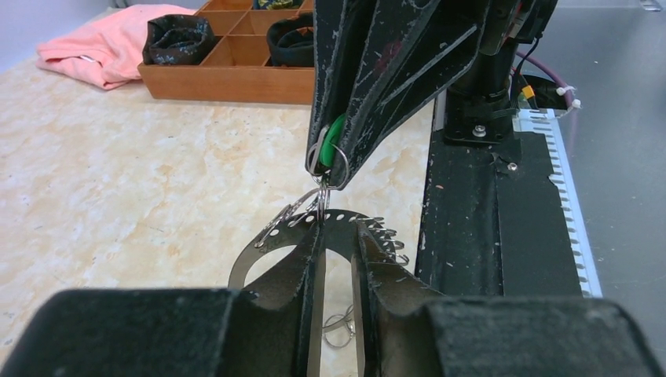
The camera is separated from pixel (616, 173) by 310 mm.
Between pixel (400, 135) and pixel (568, 26), the greater distance from the camera belongs to pixel (568, 26).
In this photo, of pixel (103, 232) and pixel (534, 113), the more distant one is pixel (534, 113).
By my estimate, pixel (604, 161) is 321 mm from the camera.
In this image, the depth of pixel (122, 118) is roughly 445 mm.
Going straight from pixel (604, 161) to pixel (616, 173) covers 16 mm.
